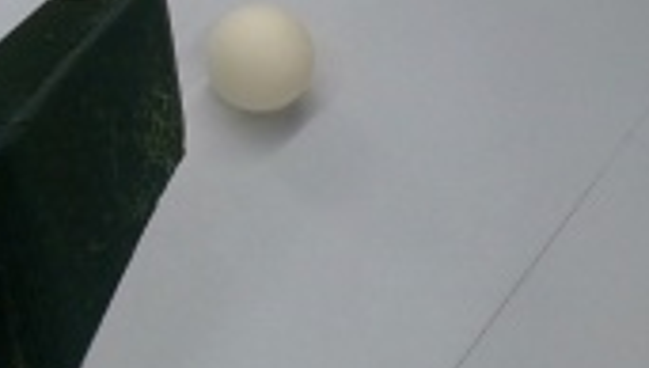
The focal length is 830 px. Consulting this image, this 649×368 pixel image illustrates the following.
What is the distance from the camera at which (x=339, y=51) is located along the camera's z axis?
345 millimetres

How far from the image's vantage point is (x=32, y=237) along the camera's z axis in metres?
0.077

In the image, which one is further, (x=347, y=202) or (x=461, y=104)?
(x=461, y=104)

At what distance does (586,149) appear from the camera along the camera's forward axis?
0.332 m

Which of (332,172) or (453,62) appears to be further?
(453,62)

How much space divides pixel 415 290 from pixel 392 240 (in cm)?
2.0

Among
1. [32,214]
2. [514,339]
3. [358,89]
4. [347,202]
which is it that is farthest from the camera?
[358,89]

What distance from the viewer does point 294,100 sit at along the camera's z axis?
31.0cm

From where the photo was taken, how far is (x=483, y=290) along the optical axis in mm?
292

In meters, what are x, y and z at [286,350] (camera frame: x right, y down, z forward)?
(-0.011, 0.052, 0.274)

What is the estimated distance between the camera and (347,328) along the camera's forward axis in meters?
0.280

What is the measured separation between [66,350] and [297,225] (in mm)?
215

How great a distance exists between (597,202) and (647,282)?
0.036m

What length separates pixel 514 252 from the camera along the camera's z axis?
302 millimetres

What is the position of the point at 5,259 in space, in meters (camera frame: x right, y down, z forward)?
(-0.027, 0.006, 0.076)

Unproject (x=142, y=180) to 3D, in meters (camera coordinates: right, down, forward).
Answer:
(-0.020, -0.001, 0.097)

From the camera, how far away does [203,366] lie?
26.9cm

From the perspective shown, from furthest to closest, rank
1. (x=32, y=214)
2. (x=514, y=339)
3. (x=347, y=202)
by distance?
(x=347, y=202), (x=514, y=339), (x=32, y=214)

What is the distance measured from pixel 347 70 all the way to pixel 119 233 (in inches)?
10.01

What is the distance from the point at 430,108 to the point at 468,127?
17 millimetres

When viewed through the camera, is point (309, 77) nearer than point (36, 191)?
No

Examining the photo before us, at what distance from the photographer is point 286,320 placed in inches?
10.99

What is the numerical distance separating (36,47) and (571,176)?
0.889 feet
